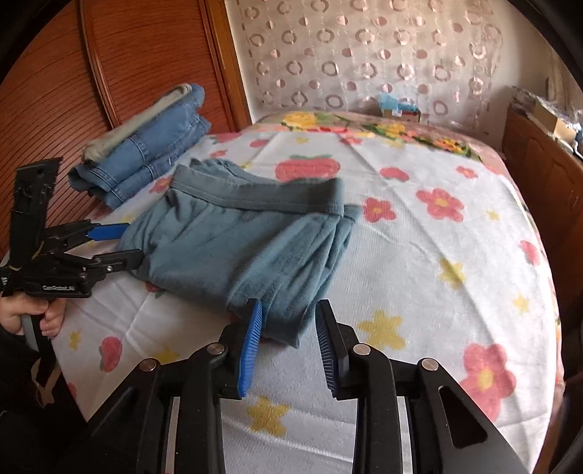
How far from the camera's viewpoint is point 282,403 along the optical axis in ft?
0.339

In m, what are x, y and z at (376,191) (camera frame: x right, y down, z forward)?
(0.085, -0.047, 0.223)

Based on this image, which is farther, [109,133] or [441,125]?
[441,125]

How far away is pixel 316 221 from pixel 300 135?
0.232 m

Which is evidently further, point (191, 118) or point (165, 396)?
point (191, 118)

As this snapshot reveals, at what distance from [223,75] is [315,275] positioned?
4.328ft

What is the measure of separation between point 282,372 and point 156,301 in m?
0.113

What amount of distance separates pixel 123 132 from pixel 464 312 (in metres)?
0.451

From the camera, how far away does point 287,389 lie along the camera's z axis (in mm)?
109

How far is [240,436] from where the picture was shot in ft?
0.297

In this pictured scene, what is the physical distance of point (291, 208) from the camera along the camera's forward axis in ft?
0.652

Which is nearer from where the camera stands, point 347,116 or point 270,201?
point 270,201

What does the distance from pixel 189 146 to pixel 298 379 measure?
0.419 meters

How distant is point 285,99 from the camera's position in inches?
76.26

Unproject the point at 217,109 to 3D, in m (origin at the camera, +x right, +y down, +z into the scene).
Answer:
(-0.387, -0.677, 1.073)

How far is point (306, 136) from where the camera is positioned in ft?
1.152

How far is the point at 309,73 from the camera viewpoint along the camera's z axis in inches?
65.65

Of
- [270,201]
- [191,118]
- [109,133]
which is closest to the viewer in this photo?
[270,201]

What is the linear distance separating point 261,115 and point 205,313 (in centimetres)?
239.0

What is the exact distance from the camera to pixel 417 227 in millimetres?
180

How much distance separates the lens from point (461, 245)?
0.521ft

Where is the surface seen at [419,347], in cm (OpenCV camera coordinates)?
(7.6, 6.4, 11.2)

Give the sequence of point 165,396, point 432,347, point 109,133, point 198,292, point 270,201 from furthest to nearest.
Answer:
point 109,133 > point 270,201 > point 198,292 > point 432,347 > point 165,396
